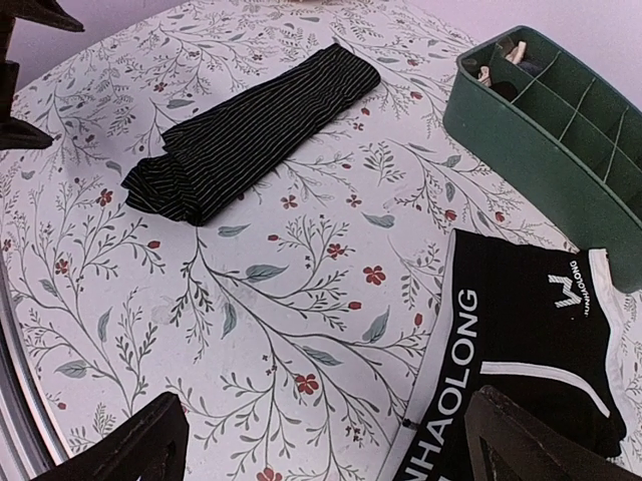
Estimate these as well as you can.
Does the camera see pixel (611, 137) from a shorter distance than pixel (495, 302)? True or false? false
Pixel (384, 124) — depth? 13.3in
What depth would a depth sensor at the camera report for pixel (270, 308)? 9.5in
Tell me how far it is between pixel (611, 137) and pixel (495, 302). 12.3in
how far is it pixel (270, 308) to pixel (210, 288) 1.9in
Depth of pixel (210, 288) from the viewer? 9.7in
Nearer to camera: pixel (544, 245), or pixel (442, 103)? pixel (544, 245)
